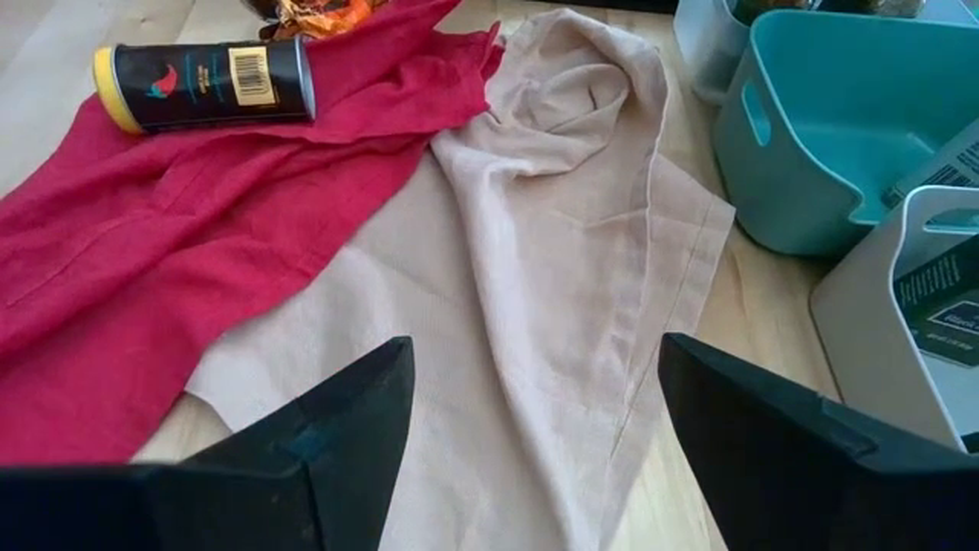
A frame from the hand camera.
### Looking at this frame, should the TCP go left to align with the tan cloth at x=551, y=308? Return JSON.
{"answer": false}

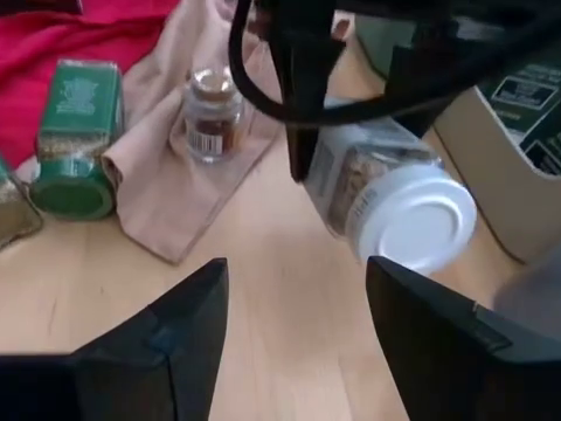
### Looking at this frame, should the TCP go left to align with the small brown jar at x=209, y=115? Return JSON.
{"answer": true}

